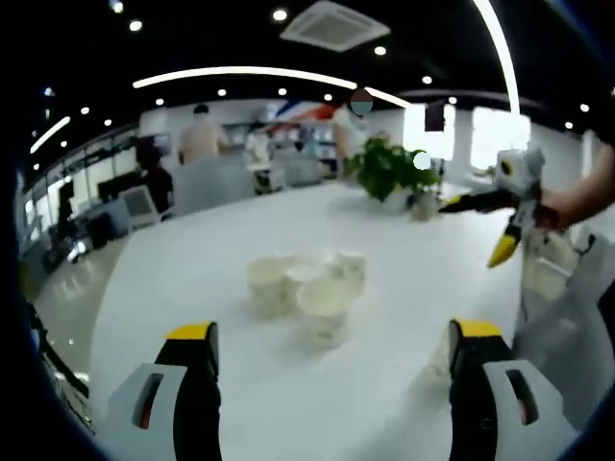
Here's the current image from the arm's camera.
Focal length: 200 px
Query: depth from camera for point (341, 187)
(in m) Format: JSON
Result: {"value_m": 1.27}
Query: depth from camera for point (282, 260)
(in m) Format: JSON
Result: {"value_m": 0.34}
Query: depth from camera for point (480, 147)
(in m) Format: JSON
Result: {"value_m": 3.61}
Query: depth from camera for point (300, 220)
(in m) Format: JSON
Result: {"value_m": 0.74}
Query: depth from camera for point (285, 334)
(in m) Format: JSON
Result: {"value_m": 0.29}
